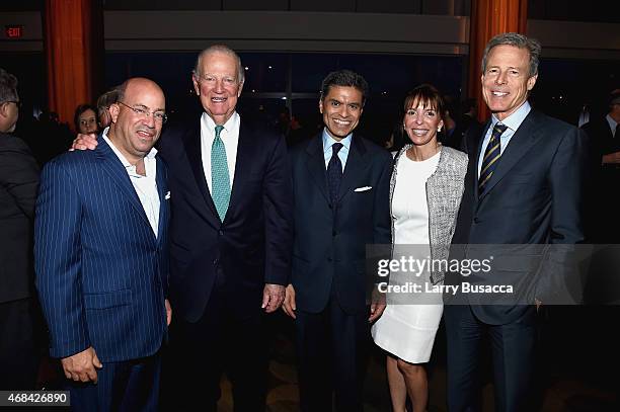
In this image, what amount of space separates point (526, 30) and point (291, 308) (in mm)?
10062

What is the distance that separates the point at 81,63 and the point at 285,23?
4254 millimetres

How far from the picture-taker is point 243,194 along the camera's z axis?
1988mm

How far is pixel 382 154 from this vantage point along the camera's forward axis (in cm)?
220

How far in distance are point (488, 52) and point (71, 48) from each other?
7.46m

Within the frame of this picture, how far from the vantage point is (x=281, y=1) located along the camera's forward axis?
10.3 metres

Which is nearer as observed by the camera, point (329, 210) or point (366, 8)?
point (329, 210)

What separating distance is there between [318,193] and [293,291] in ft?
1.59

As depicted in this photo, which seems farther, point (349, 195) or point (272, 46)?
point (272, 46)

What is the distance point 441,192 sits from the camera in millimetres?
2090

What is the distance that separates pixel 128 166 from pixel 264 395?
4.14 ft

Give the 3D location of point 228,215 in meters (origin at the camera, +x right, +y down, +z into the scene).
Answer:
(-0.35, 0.04, 1.97)

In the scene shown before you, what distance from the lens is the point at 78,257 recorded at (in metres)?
1.56

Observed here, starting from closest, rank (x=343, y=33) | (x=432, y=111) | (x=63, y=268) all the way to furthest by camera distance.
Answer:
(x=63, y=268) → (x=432, y=111) → (x=343, y=33)

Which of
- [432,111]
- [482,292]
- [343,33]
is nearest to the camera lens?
[482,292]

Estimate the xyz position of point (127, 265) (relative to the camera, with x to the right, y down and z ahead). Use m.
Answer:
(-0.66, 0.22, 1.66)

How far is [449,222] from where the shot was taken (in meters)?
2.11

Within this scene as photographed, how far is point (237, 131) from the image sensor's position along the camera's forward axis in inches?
82.4

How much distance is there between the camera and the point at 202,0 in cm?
1020

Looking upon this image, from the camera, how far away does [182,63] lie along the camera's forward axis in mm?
10562

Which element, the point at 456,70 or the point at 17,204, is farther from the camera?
the point at 456,70

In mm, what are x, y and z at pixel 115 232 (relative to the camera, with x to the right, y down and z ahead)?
(-683, 93, 1621)

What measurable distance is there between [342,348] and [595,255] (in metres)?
2.82
